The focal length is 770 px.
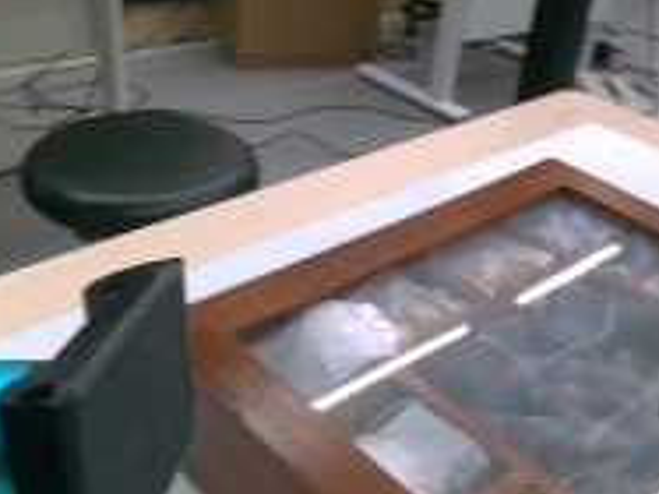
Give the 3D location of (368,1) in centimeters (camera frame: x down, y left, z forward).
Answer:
(-82.0, -13.6, 263.5)

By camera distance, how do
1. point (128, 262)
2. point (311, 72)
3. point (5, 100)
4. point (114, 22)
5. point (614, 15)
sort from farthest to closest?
point (614, 15)
point (311, 72)
point (5, 100)
point (114, 22)
point (128, 262)

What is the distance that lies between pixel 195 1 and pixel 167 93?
0.475 meters

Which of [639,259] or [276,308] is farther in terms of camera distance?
[639,259]

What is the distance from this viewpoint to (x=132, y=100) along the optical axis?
2314 mm

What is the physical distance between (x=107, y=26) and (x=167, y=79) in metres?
0.662

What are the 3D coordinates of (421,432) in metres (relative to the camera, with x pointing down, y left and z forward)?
(0.063, -0.032, 0.257)

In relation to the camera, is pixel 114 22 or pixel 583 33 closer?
pixel 583 33

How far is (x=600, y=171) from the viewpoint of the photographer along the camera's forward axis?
58.0 centimetres

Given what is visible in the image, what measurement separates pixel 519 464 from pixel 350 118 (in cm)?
212.6

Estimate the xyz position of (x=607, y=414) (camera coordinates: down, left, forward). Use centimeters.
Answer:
(6.2, -10.3, 27.3)

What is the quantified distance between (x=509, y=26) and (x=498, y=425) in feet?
7.536

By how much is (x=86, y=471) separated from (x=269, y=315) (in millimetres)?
224

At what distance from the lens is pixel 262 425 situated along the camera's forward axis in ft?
0.797

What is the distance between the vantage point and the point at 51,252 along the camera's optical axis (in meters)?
1.612

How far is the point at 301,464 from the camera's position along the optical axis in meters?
0.230

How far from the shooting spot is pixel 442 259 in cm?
35.6

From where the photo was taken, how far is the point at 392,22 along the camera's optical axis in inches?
119.92

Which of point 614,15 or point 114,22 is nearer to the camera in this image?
point 114,22

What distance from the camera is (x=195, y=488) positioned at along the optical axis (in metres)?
0.292

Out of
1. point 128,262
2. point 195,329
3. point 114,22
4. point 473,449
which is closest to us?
point 473,449

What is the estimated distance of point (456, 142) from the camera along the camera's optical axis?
0.645m

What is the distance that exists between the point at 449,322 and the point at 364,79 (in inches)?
93.62
